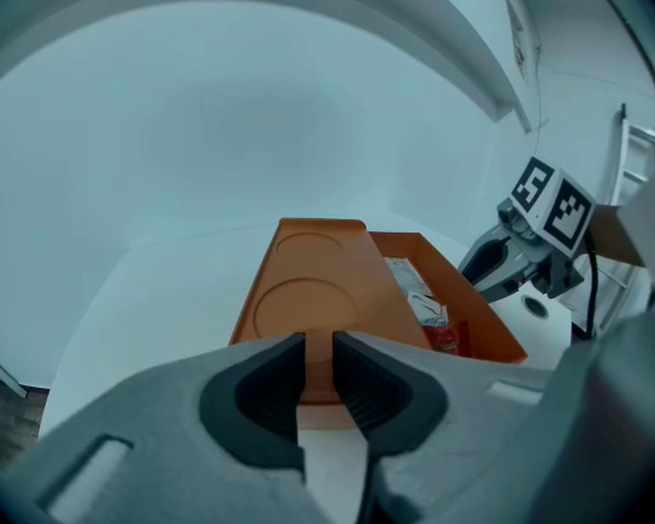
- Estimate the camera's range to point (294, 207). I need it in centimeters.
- Maybe 47.1 cm.
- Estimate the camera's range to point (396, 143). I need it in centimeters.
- Maybe 51.9 cm.
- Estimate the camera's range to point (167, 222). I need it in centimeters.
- Maybe 33.0 cm.
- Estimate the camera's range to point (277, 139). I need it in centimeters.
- Maybe 36.3 cm.
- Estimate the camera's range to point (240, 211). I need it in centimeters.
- Maybe 40.7 cm.
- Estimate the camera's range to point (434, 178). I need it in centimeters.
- Maybe 67.4 cm.
